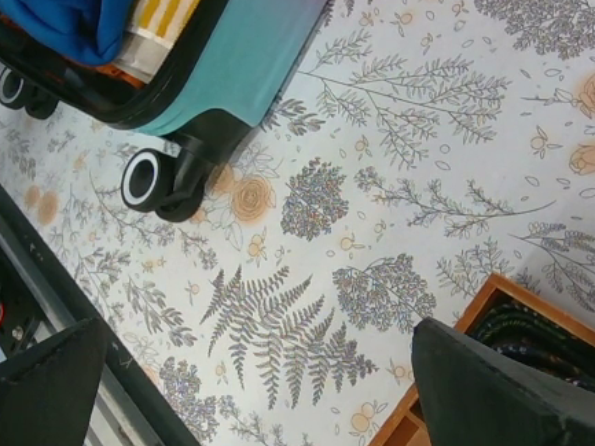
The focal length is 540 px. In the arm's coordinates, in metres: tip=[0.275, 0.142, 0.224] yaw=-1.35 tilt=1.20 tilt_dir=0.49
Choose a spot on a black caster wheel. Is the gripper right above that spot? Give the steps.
Black caster wheel: pixel (149, 174)
Where the gripper would land: (468, 363)
Error right in the image ≈ -0.230 m
Error up in the image ≈ 0.162 m
Image right, in the arm's axes = (cos(yaw), sin(yaw)) = (cos(-1.35), sin(-1.35)) = (0.219, -0.976)
Image up, in the arm's axes = (-sin(yaw), cos(yaw)) = (0.976, 0.219)
Move = error right × image right + error up × image up = -0.230 × (0.219, -0.976) + 0.162 × (0.976, 0.219) = (0.108, 0.260) m
New position = tip + move = (0.275, 0.142) + (0.108, 0.260) = (0.383, 0.402) m
Length of the move = √(0.108² + 0.260²) = 0.282 m
Lined up (within 0.02 m)? 0.282 ≥ 0.02, so no
